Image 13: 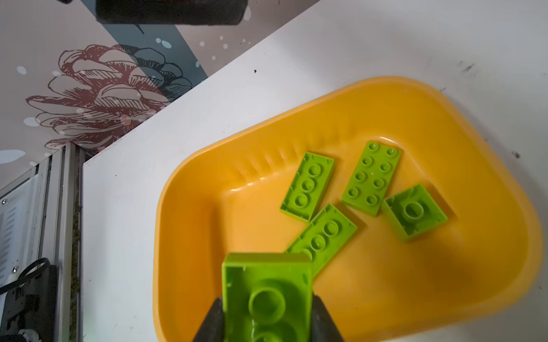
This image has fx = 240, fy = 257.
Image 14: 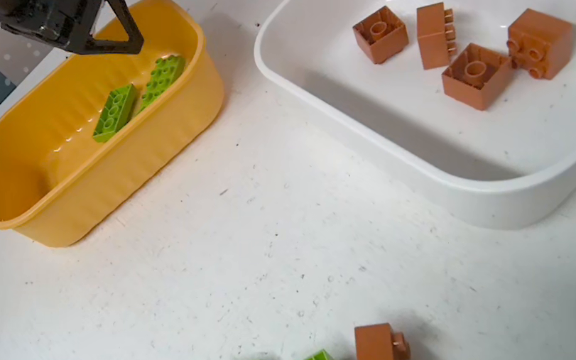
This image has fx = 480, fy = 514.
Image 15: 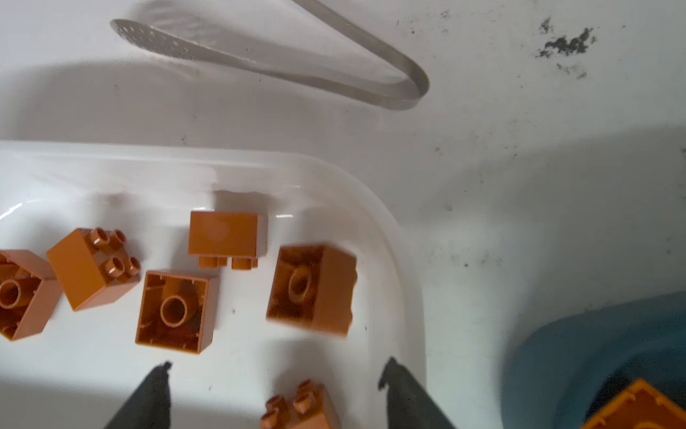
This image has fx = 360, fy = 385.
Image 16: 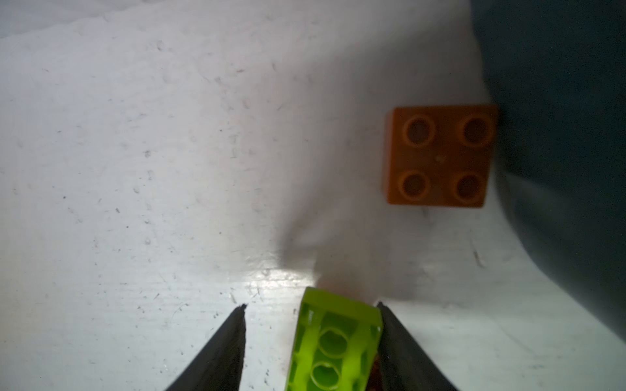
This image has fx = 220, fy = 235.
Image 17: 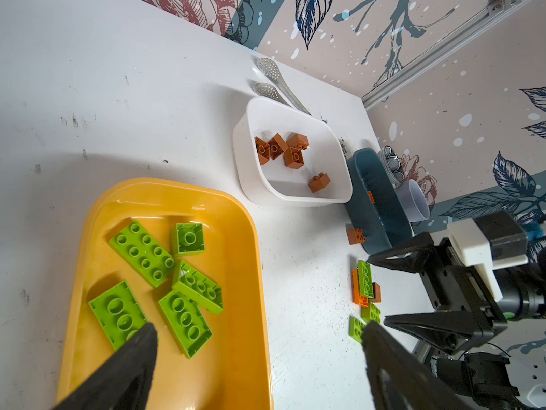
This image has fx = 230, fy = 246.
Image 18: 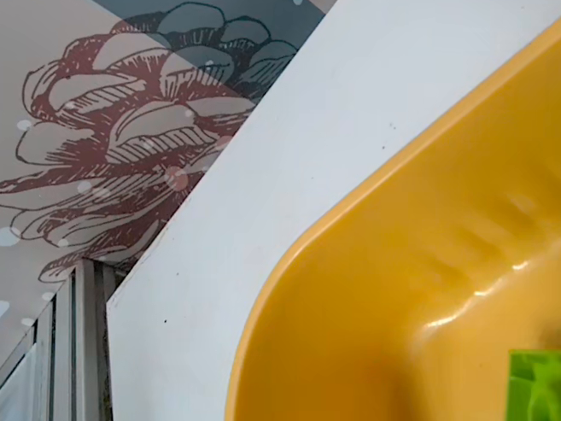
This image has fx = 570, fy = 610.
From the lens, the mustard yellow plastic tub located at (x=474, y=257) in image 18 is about 192 millimeters away.
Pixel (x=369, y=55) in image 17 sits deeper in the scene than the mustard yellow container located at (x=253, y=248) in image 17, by 437 millimeters.
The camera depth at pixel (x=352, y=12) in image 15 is 203 millimeters.
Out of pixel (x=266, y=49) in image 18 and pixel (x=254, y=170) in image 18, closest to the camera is pixel (x=254, y=170) in image 18.
